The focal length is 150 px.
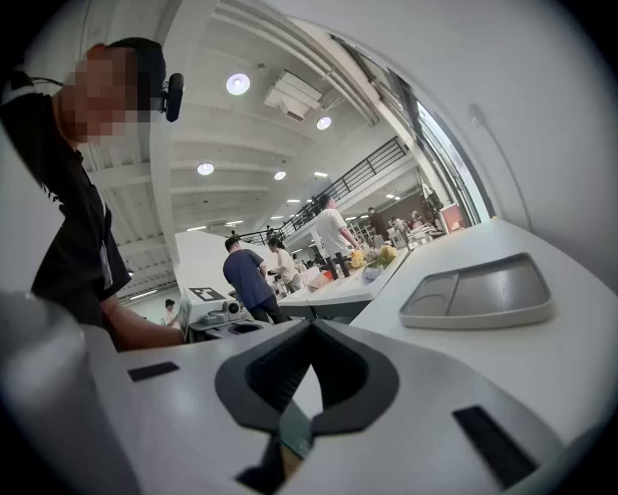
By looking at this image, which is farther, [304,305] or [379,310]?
[304,305]

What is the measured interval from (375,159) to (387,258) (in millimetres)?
5069

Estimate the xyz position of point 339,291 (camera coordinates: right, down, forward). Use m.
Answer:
(0.168, 0.244, 0.805)

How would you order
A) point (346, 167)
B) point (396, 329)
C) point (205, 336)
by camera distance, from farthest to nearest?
point (346, 167)
point (396, 329)
point (205, 336)

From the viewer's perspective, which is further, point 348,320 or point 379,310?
point 348,320

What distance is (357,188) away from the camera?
5.134 m

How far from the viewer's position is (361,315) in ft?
1.531

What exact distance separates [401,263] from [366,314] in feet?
1.753

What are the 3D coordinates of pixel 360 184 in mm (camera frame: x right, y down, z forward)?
(1863, -2279, 5037)

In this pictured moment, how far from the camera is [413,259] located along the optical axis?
786 mm

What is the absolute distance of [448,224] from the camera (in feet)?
8.647

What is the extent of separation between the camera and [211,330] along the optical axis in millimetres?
171

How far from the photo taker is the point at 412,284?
0.489m

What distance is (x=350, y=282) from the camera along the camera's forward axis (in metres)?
0.897

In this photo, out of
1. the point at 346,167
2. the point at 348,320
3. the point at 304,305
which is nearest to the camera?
the point at 348,320

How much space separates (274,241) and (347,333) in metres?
2.898

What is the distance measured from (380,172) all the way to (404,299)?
5360 mm

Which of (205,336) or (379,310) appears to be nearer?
(205,336)

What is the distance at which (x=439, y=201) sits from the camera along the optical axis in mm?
3095

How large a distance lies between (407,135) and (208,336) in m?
5.459

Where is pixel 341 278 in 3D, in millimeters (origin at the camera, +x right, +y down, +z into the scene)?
(231, 221, 1045)

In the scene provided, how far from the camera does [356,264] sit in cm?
109.4

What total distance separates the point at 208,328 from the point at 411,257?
103.4cm
